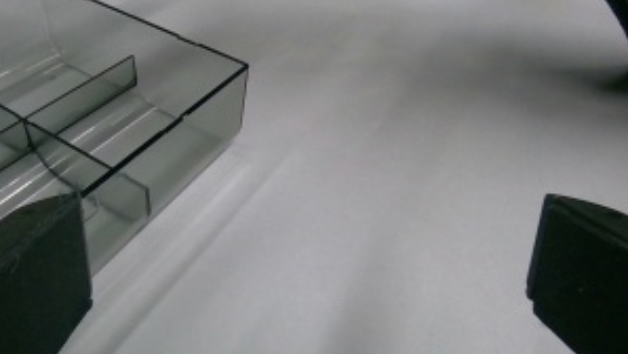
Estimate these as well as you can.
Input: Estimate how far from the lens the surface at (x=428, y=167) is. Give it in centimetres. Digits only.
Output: 23.0
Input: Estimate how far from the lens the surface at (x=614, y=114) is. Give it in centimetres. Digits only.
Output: 29.8
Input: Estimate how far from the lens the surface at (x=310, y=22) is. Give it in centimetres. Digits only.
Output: 31.7
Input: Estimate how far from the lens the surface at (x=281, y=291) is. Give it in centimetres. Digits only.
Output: 16.5
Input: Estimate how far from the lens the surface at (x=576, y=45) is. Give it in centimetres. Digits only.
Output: 36.2
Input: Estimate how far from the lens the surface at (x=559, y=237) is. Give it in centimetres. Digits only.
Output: 8.2
